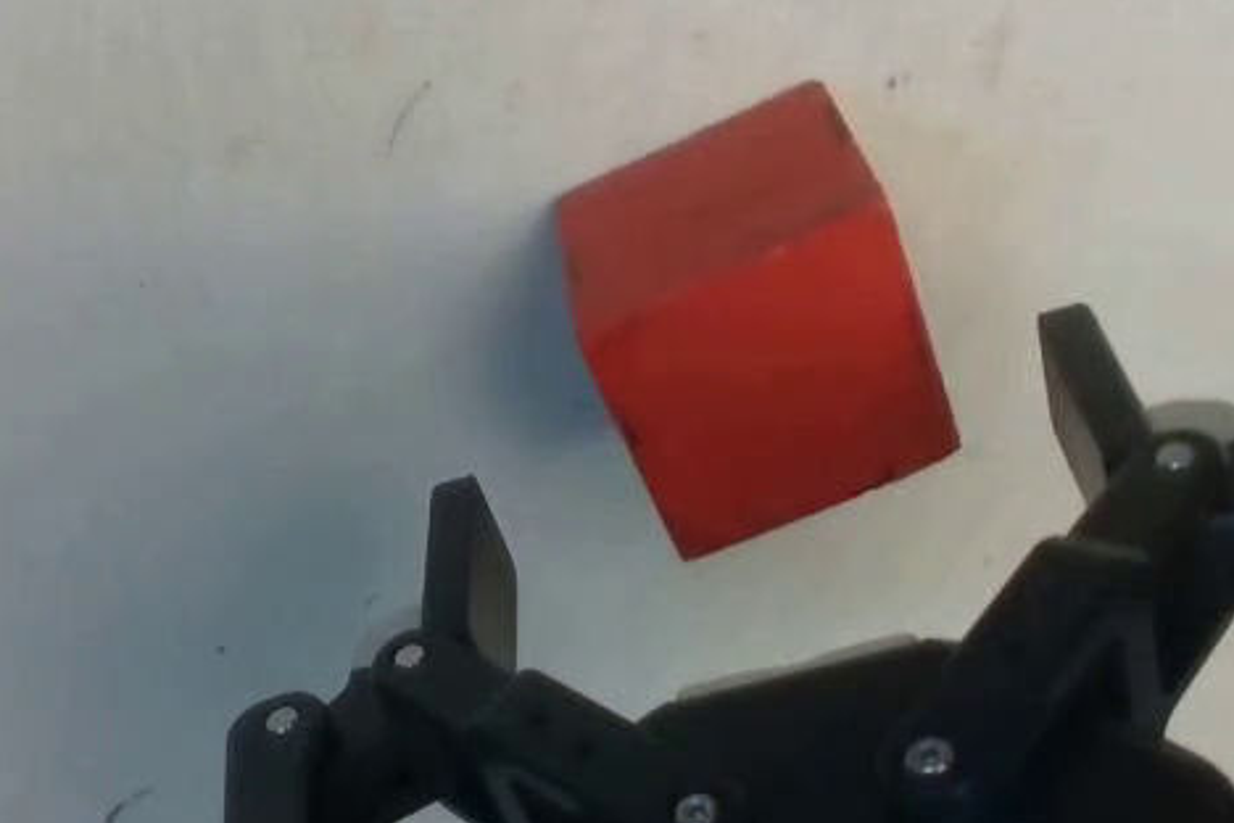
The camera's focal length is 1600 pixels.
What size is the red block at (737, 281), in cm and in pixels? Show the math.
Real span ≈ 6.6 cm
Edge pixels: (681, 143), (828, 504)
Span in the image = √((828 − 681)² + (504 − 143)²) = 390 px
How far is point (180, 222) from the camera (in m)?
0.28
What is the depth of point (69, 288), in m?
0.29
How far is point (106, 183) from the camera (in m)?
0.28
